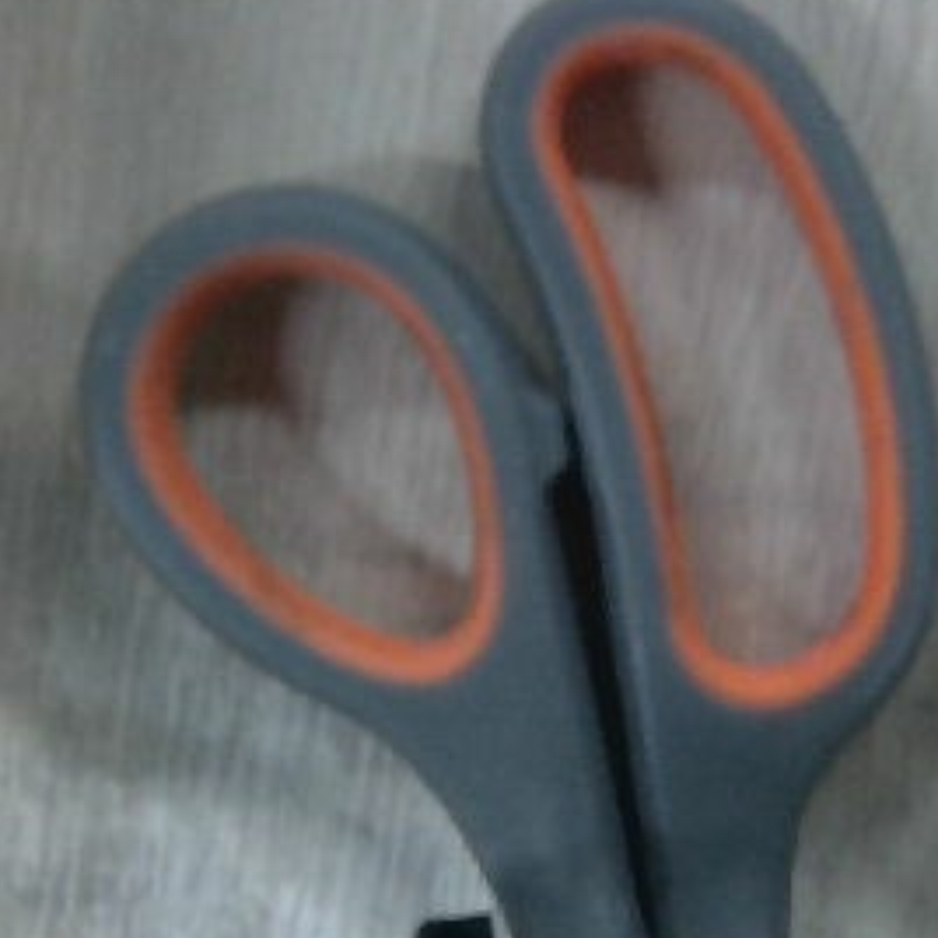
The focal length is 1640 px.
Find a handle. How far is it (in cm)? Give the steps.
Location: (729, 733)
Edge pixels: (600, 551), (935, 479)
Size in pixels = √((935 - 600)² + (551 - 479)²) = 343 px
Actual size ≈ 3.4 cm
Depth = focal length × actual size / size in pixels = 1640 × 3.4 / 343 = 16.3 cm
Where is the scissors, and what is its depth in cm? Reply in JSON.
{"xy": [621, 764], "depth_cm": 15.9}
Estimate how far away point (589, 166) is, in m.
0.159
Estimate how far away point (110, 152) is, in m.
0.160
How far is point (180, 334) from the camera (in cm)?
15.6
